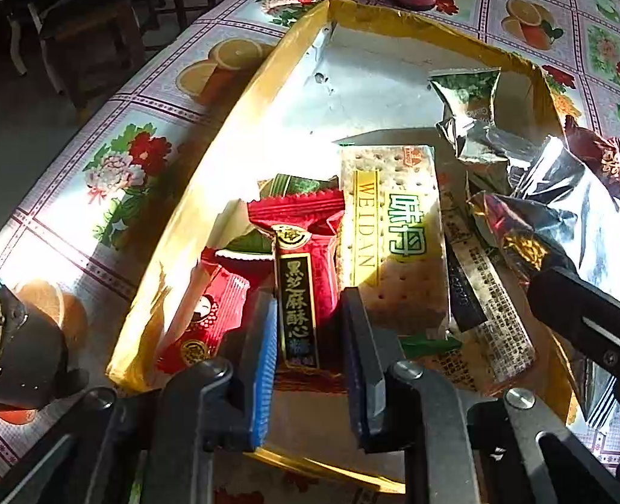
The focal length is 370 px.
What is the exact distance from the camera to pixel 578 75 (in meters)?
0.279

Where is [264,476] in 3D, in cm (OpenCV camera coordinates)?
(-1.9, 9.9, 14.0)

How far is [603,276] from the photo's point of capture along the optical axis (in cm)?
9.6

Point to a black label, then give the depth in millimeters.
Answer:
(298, 311), 111 millimeters

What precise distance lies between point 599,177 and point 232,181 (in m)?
0.241

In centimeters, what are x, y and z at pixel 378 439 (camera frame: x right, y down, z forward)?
(1.4, 3.9, 6.9)

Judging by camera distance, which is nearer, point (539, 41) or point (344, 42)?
point (344, 42)

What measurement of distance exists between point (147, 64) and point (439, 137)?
241 mm

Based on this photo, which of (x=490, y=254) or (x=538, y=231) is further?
(x=490, y=254)

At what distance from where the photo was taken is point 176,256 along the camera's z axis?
15.0 centimetres

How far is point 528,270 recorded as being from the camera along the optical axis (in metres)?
0.104

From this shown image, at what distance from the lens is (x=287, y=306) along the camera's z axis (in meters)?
0.112

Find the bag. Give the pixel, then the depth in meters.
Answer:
(570,201), 0.105 meters

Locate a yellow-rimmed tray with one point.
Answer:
(214,171)

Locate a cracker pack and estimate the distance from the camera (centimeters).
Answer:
(395,231), 15.1 centimeters

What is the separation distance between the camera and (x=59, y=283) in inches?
6.80

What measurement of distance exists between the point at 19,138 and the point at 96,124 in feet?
4.938

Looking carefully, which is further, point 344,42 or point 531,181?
point 344,42

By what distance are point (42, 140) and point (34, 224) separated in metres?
1.405

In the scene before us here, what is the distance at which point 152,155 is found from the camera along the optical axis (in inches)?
8.39

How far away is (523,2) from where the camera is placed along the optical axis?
0.313 m
